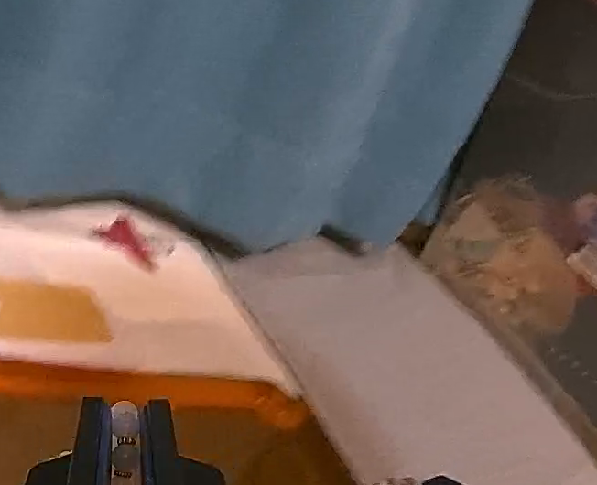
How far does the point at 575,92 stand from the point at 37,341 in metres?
0.612

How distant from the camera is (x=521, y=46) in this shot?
653 millimetres

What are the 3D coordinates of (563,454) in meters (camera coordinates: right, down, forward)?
(0.282, 0.199, 0.497)

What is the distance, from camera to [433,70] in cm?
56.4

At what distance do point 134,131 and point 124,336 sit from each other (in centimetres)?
16.5

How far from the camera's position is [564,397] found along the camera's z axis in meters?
0.582

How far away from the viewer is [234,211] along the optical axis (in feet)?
1.551

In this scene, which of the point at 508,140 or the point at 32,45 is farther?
the point at 508,140

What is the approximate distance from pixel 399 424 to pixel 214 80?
0.300 meters

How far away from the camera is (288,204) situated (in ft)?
1.602

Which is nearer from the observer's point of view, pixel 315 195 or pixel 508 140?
pixel 315 195

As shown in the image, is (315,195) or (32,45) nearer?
(32,45)

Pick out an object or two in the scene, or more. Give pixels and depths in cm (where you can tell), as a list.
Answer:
- orange mirrored tray [86, 377]: 28.3 cm
- pale bead bracelet [124, 450]

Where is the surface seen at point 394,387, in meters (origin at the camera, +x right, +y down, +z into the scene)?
(0.084, 0.118, 0.459)

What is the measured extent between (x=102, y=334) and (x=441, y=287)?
483 mm

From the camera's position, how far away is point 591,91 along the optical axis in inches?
22.58

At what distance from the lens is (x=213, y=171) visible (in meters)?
0.458

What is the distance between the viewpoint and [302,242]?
635 mm
